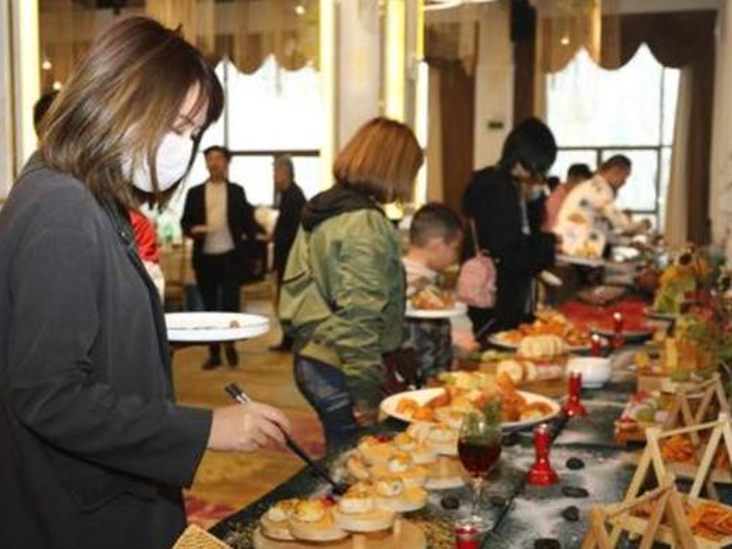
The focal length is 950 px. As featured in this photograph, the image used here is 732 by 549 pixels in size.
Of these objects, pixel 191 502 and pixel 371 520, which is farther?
pixel 191 502

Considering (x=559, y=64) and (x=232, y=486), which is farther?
(x=559, y=64)

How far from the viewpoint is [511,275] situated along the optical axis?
4.48 metres

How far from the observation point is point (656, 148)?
11.6 m

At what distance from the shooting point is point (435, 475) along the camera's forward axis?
177 centimetres

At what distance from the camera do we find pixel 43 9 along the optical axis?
392cm

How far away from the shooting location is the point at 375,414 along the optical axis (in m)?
2.58

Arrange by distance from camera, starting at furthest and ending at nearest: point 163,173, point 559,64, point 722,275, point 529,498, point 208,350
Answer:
point 559,64 > point 208,350 > point 722,275 > point 529,498 > point 163,173

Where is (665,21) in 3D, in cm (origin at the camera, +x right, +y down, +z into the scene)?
(337, -284, 1066)

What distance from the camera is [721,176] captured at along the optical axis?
712 centimetres

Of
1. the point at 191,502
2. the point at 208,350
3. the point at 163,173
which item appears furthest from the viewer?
the point at 208,350

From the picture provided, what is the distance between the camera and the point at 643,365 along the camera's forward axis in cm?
285

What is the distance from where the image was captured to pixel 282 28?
7.59 meters

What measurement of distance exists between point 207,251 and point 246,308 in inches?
99.3

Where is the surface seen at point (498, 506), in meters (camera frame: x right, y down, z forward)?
(0.23, 0.40, 1.62)

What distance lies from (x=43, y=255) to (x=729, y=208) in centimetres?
430

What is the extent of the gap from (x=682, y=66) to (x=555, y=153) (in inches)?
286

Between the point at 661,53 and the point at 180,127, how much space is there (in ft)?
33.9

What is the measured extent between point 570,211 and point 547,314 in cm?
305

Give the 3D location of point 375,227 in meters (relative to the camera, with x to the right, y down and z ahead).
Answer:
(0.03, -0.12, 2.54)

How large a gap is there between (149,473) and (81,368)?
0.18 m

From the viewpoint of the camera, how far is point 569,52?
8.35 metres

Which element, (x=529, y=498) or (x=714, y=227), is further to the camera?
(x=714, y=227)
